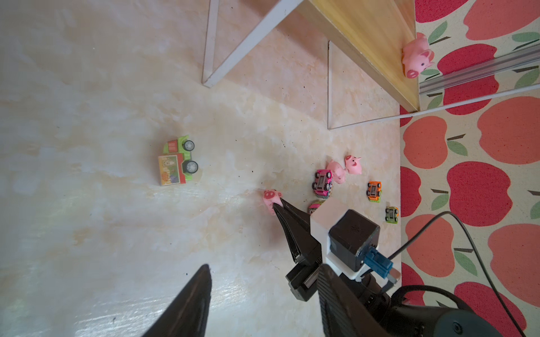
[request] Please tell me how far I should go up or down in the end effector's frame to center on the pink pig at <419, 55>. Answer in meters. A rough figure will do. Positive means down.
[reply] -0.10
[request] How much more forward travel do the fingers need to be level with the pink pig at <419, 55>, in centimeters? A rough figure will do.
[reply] 22
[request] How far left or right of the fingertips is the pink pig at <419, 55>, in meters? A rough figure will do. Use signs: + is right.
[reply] 0.20
